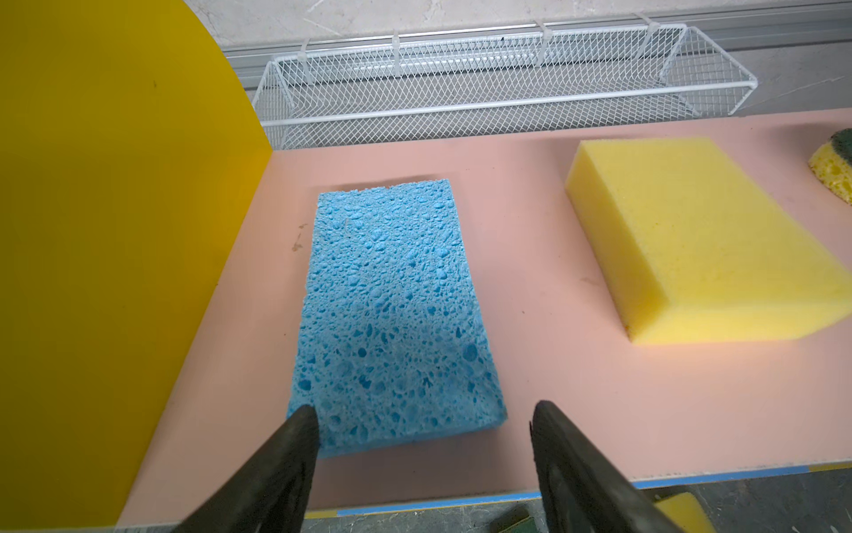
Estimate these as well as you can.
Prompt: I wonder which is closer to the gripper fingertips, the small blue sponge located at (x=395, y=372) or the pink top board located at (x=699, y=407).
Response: small blue sponge

